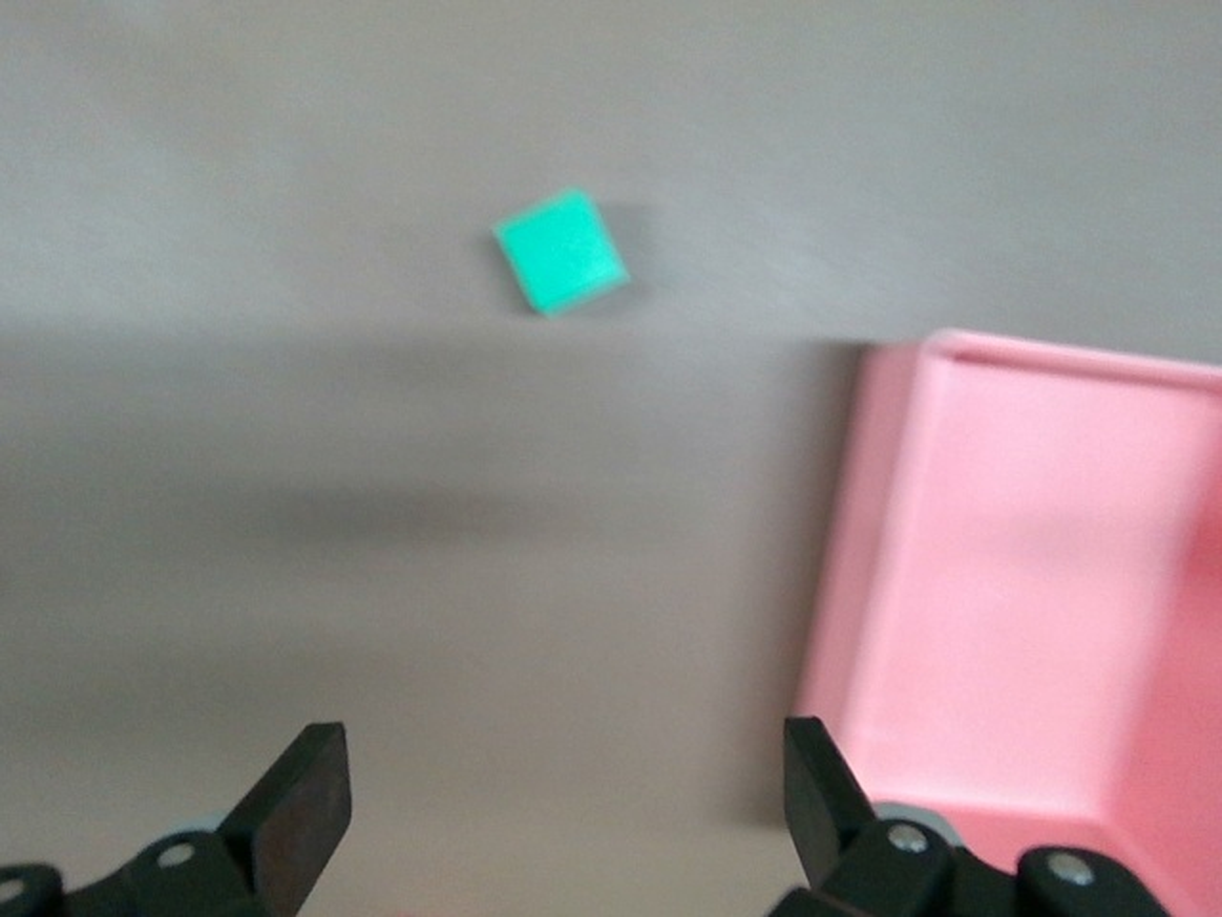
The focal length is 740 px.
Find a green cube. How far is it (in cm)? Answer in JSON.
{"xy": [558, 247], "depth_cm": 38.0}
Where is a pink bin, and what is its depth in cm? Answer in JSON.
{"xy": [1016, 660], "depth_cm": 48.6}
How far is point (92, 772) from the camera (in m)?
0.492
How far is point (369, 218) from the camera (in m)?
0.426
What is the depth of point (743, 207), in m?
0.428
